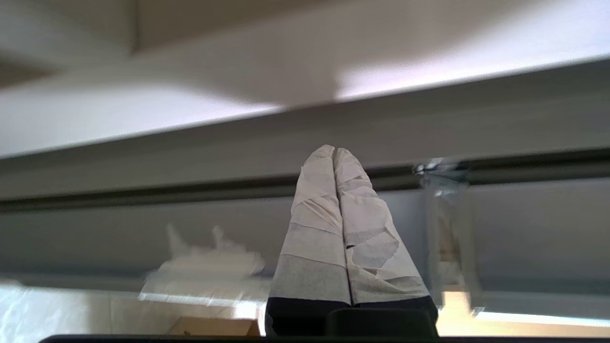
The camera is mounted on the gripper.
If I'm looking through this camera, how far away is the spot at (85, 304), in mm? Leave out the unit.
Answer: 1127
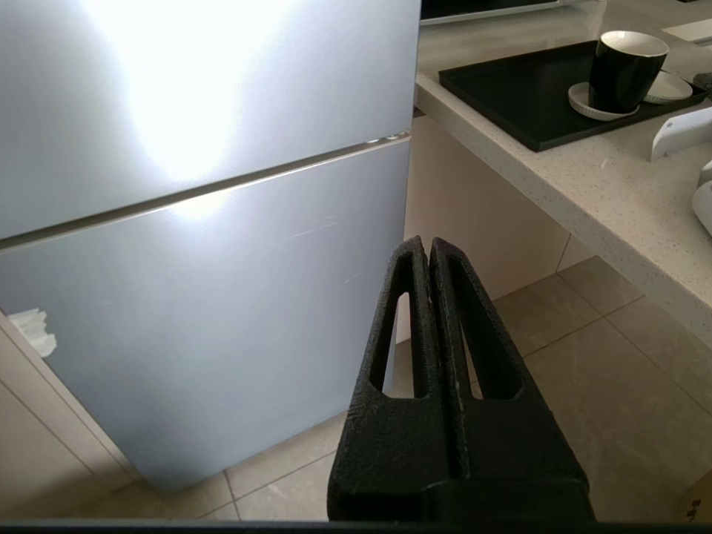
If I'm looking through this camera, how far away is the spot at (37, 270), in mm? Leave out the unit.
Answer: 627
